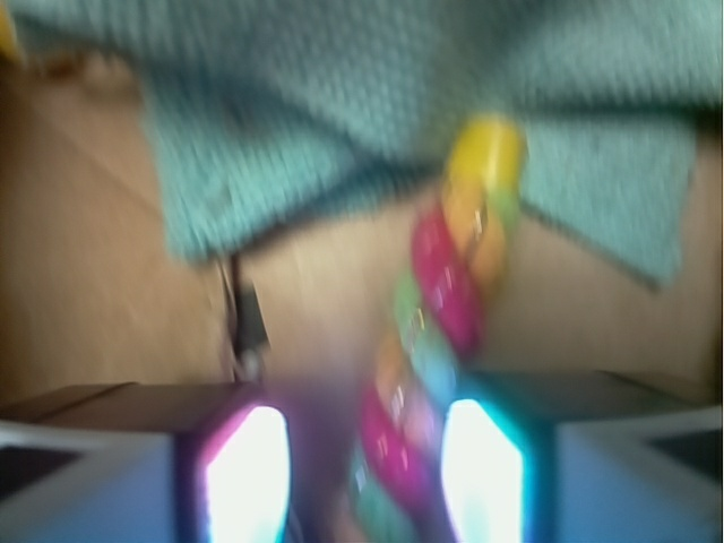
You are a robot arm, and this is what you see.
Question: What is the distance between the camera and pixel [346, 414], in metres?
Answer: Roughly 0.076 m

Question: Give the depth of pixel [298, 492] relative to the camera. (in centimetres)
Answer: Roughly 7.9 cm

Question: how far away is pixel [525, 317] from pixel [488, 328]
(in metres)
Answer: Roughly 0.007 m

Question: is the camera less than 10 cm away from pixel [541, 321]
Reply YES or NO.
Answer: YES

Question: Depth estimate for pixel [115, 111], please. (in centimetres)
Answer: Roughly 8.4 cm

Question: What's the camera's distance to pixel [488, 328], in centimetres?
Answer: Roughly 7.2 cm

